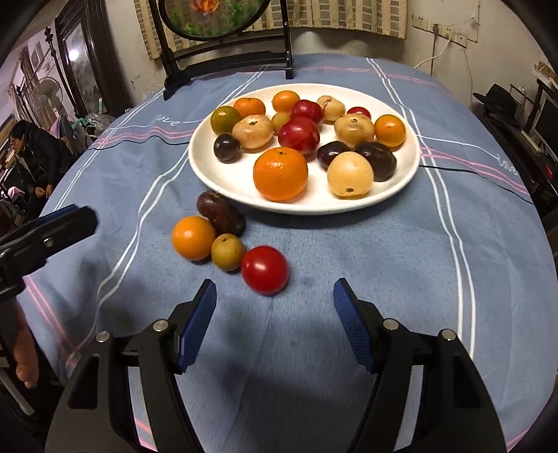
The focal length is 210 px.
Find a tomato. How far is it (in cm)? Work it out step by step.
Location: (264, 270)
Endpoints: (253, 248), (277, 292)
Size in pixels = sqrt((277 - 253)^2 + (292 - 248)^2) = 50 px
True size ≈ 3.3 cm
Distance = focal length * true size / size in pixels = 210 * 3.3 / 50 = 13.9 cm
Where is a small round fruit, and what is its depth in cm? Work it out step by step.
Location: (227, 252)
Endpoints: (220, 268), (234, 235)
Size in pixels = sqrt((234 - 220)^2 + (268 - 235)^2) = 36 px
True size ≈ 2.6 cm
Distance = focal length * true size / size in pixels = 210 * 2.6 / 36 = 15.2 cm
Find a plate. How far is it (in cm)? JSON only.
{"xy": [223, 174], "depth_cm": 20.9}
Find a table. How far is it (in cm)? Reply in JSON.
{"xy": [383, 261], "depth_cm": 14.5}
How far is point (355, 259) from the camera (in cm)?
15.0
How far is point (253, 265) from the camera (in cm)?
13.4
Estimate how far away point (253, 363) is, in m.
0.118
